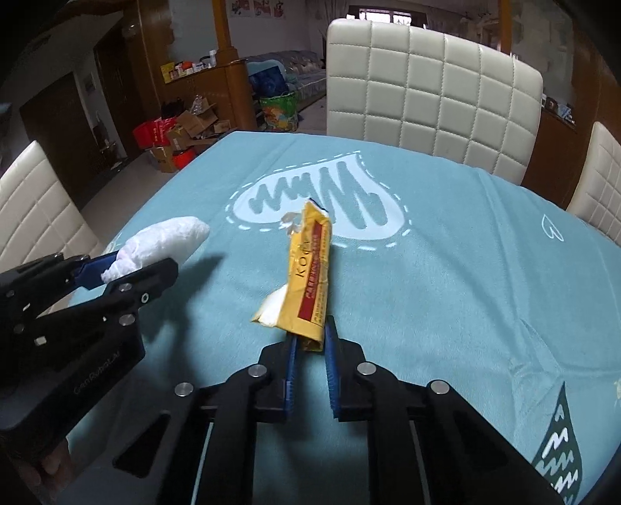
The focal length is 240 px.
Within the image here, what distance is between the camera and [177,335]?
0.454 feet

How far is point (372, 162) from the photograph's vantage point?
255 mm

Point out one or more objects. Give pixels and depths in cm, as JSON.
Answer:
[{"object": "yellow wrapper", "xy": [311, 272], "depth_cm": 12.2}]

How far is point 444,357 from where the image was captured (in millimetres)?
119

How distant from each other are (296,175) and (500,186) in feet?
0.86

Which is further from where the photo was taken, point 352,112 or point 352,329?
point 352,112

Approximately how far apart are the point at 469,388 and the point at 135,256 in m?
0.21

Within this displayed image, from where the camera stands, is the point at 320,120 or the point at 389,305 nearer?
the point at 389,305

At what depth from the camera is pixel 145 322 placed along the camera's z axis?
0.14 meters

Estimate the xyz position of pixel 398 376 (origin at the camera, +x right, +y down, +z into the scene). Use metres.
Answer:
(0.049, 0.063, 0.117)

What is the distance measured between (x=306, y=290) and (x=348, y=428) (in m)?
0.08

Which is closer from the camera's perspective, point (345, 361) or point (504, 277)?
point (345, 361)

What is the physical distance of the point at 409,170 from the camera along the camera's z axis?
24.3 centimetres

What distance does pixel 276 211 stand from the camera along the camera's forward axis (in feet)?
0.68

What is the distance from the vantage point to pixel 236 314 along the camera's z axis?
0.482 feet

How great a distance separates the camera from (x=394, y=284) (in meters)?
0.15

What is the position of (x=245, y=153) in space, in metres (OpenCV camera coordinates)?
(-0.088, -0.151, 0.293)

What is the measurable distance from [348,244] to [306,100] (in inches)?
128.74
